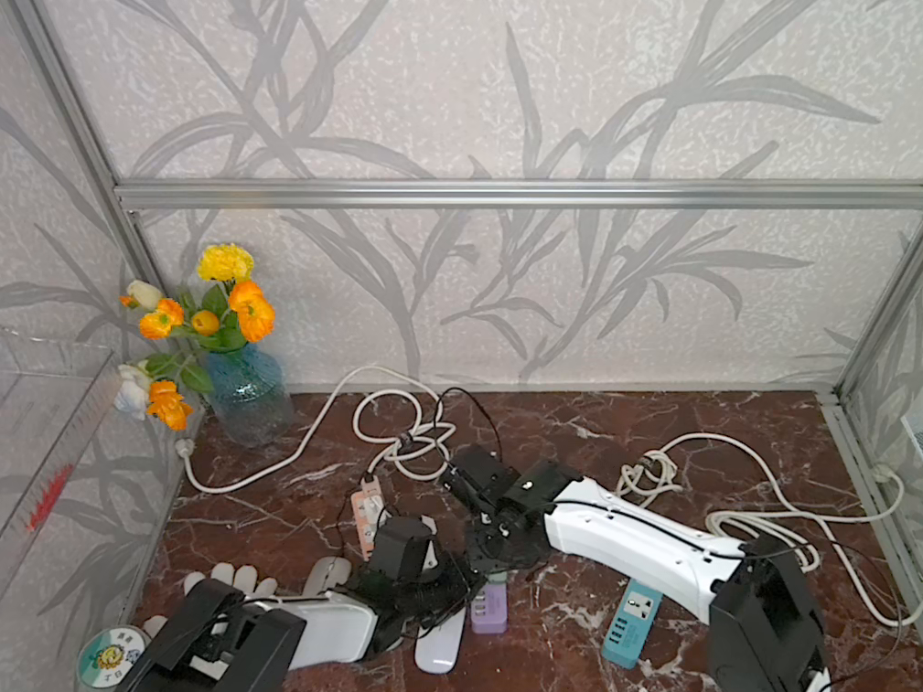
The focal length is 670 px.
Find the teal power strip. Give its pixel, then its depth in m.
(625, 644), 0.895 m
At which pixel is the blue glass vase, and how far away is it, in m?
(252, 406), 1.085 m
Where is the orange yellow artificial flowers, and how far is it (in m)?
(230, 311), 0.809 m
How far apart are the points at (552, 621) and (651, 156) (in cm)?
66.8
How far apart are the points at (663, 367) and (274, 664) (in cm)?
94.4
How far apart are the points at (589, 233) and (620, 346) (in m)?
0.242
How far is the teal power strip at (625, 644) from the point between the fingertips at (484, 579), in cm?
20.9
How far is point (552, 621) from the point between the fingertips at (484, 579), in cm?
11.3
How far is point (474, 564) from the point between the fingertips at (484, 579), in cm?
14.2
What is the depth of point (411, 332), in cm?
118.7
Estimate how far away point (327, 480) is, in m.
1.105
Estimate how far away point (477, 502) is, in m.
0.716
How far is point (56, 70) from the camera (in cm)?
81.7
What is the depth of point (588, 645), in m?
0.922
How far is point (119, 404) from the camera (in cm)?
86.2
